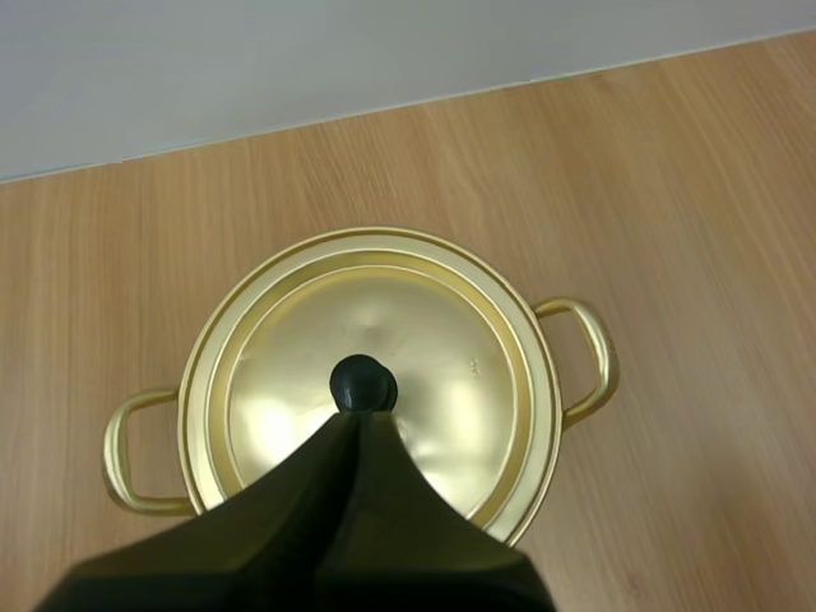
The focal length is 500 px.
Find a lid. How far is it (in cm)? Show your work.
Position in the image: (400, 298)
Edges: (190, 359), (559, 395)
Apparent span = sqrt((559 - 190)**2 + (395 - 359)**2) = 371 px
Actual span ~ 16.7 cm
Depth = focal length * actual span / apparent span = 500 * 16.7 / 371 = 22.5 cm
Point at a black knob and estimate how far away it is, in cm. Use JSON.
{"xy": [361, 383], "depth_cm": 19.7}
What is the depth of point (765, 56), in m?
0.365
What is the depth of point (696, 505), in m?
0.265
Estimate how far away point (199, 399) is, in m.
0.222
